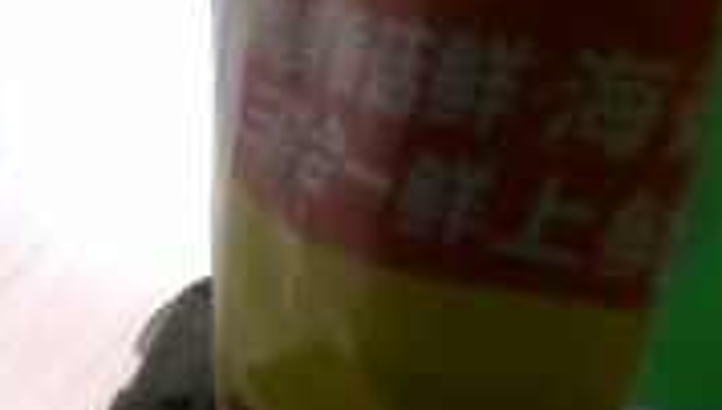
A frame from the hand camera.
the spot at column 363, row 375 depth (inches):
2.2
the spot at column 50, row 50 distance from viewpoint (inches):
12.9
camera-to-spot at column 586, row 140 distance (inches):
1.9
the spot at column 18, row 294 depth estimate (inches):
13.7
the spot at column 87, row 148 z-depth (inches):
13.5
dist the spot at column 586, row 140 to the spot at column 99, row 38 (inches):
12.6
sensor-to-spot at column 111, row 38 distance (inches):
13.5
